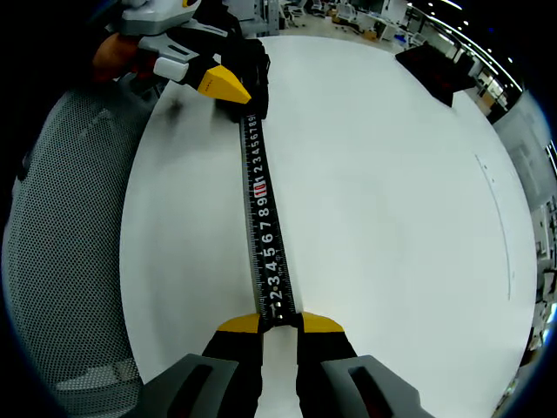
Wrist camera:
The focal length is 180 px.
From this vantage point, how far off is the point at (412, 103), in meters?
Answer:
0.201 m
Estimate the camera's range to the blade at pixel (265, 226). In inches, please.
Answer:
4.8 in
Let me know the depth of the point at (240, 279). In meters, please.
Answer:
0.131 m
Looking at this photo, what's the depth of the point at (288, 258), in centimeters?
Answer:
13.6 cm
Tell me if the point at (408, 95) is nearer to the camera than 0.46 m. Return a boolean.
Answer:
true
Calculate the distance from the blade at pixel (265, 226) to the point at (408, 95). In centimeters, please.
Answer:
33.9 cm
